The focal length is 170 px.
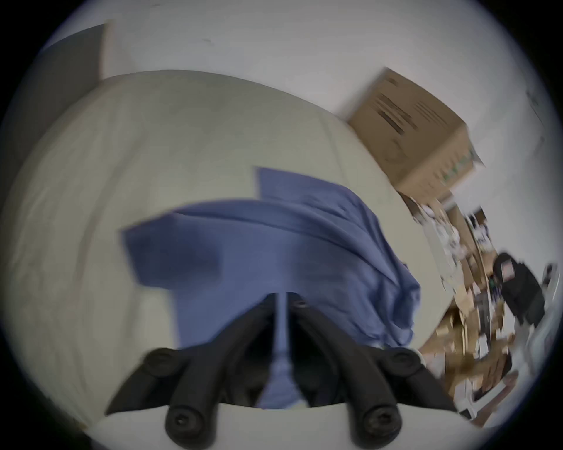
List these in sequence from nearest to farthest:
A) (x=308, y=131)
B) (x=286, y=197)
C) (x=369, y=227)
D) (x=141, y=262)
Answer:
(x=141, y=262)
(x=286, y=197)
(x=369, y=227)
(x=308, y=131)

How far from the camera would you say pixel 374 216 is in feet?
1.302

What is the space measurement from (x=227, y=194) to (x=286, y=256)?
12.8 cm

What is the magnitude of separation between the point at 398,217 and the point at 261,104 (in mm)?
623

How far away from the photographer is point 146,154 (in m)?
0.205

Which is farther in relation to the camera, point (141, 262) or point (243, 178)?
point (243, 178)

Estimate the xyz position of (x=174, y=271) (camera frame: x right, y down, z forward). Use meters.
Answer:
(-0.119, 0.051, 0.156)

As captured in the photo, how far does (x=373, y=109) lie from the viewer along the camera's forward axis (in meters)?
0.738

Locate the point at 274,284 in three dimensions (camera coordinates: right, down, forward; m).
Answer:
(-0.009, 0.075, 0.204)

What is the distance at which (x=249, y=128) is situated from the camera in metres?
0.356

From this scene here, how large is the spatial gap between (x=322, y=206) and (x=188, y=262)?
0.830 ft

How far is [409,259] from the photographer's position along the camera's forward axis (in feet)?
1.377

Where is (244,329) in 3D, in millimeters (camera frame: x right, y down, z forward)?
(-17, 48, 66)

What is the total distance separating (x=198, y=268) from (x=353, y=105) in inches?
47.11

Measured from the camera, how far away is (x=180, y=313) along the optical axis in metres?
0.141

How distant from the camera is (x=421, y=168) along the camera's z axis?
546 mm

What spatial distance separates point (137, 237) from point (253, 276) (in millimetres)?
150

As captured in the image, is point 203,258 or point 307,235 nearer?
point 203,258

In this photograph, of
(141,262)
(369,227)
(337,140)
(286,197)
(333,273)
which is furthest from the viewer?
(337,140)

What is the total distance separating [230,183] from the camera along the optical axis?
255 millimetres

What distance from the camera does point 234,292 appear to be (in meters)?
0.175

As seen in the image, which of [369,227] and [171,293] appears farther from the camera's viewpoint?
[369,227]

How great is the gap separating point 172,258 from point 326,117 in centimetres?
87.4
